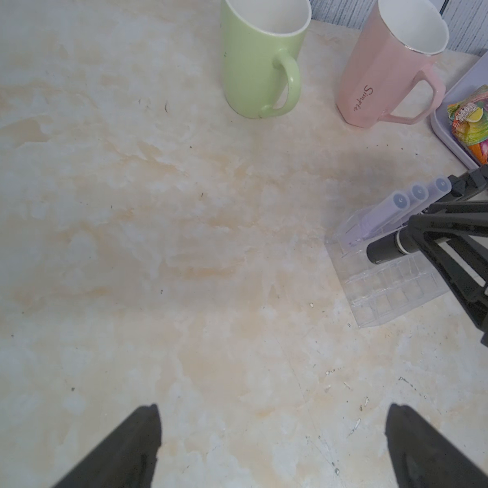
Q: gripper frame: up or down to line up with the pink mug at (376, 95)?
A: up
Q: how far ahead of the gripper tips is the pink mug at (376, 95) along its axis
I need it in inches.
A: 11.2 in
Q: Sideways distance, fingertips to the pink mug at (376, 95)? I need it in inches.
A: right: 4.9 in
